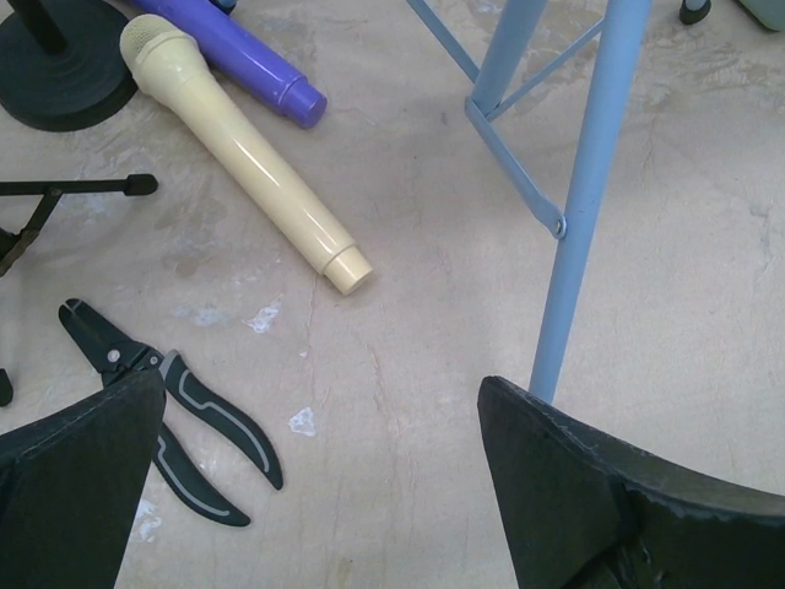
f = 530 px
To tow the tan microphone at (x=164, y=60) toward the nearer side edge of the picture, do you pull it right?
no
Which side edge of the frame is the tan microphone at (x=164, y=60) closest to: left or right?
left
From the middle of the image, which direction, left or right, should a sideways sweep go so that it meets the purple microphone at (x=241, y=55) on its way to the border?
left
